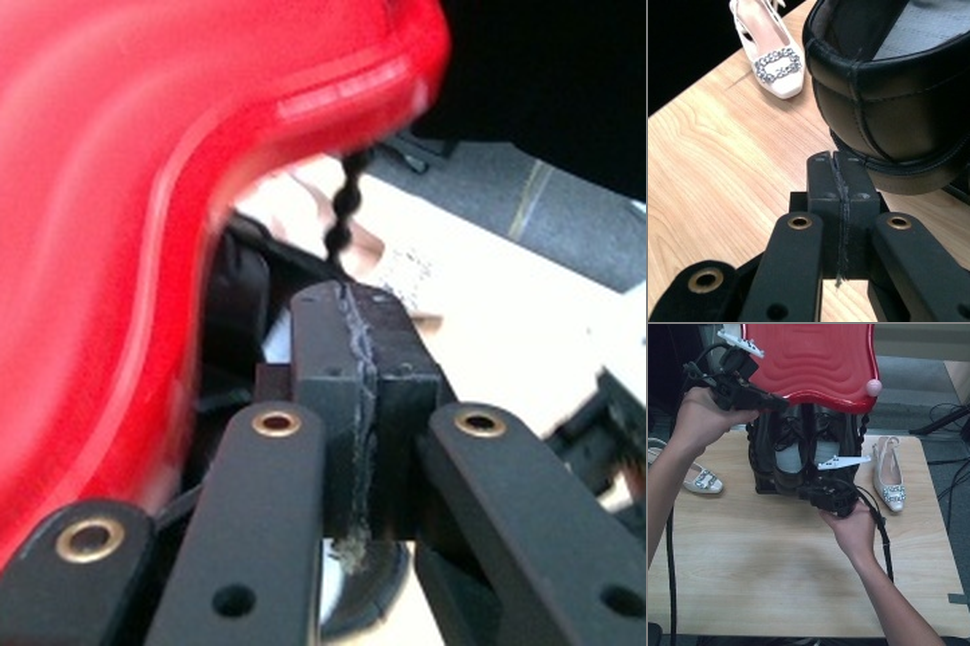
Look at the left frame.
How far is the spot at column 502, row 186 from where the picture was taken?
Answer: 1489 millimeters
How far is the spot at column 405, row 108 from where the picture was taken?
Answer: 173 millimeters
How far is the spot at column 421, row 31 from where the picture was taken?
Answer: 174 millimeters
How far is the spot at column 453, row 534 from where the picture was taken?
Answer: 75 millimeters
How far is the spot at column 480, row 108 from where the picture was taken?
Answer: 1326 millimeters
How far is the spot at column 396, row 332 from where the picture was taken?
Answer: 93 millimeters
